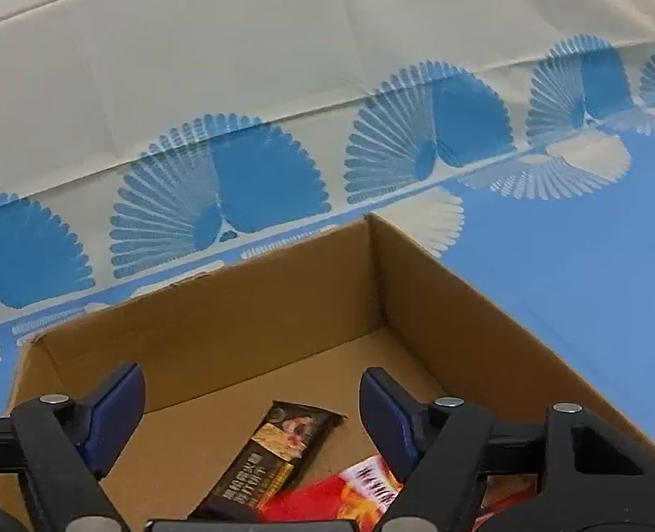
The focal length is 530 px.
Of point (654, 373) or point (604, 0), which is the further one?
point (604, 0)

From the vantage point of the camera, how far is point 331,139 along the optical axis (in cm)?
64.7

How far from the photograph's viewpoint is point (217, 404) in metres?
0.400

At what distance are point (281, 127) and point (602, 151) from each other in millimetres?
450

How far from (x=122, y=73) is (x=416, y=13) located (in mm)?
383

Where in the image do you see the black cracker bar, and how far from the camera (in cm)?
(265, 461), 31.5 cm

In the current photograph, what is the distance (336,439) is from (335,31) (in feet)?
1.601

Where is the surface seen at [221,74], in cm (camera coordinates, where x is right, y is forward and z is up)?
(-12.0, 58.9, 22.4)

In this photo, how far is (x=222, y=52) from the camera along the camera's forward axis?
0.584m

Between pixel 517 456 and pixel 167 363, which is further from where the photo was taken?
pixel 167 363

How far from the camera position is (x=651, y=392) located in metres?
0.331

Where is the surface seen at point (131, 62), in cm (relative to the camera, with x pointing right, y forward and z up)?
(-22.0, 55.4, 23.4)

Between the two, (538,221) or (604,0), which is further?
(604,0)

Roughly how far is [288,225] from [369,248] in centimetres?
26.5

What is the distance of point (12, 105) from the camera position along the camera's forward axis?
1.700 feet

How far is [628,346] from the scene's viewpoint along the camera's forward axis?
1.237ft

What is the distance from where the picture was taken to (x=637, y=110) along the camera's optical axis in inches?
30.37

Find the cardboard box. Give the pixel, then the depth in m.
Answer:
(409, 264), 0.360 m

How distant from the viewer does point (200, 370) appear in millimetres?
402
